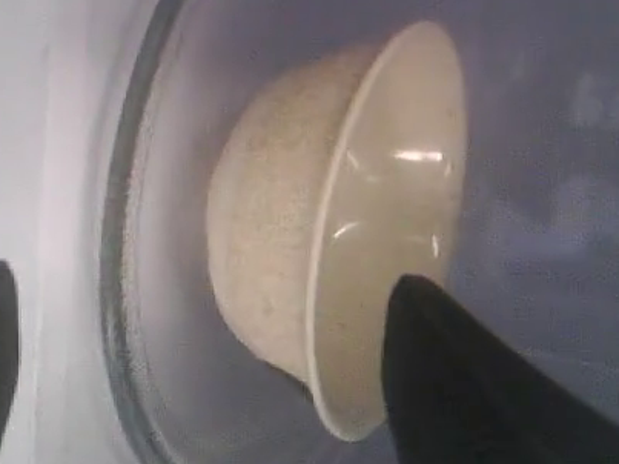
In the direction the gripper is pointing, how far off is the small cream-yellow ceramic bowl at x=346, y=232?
Still 5.2 in.
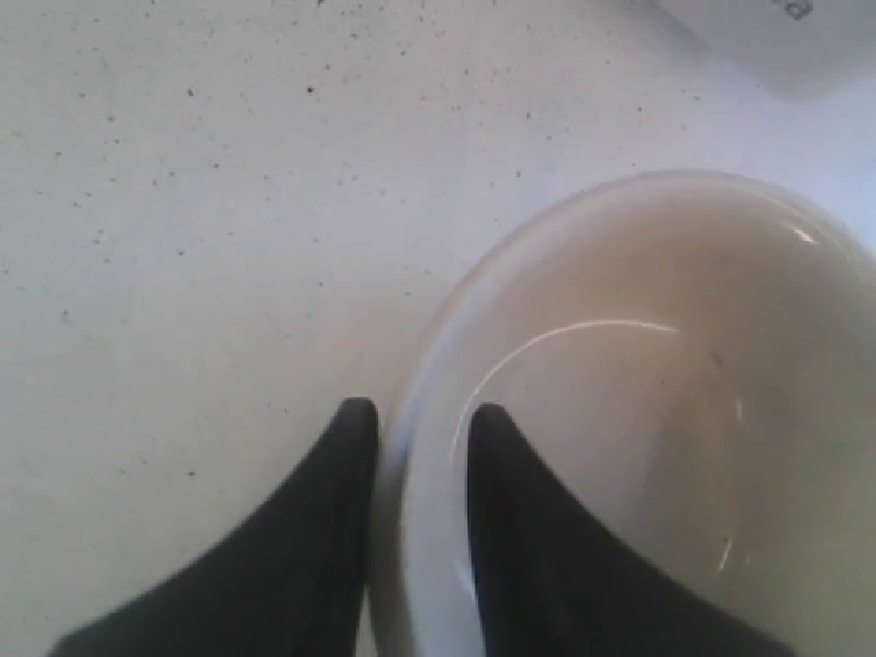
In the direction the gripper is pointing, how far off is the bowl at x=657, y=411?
Still 1.6 in.
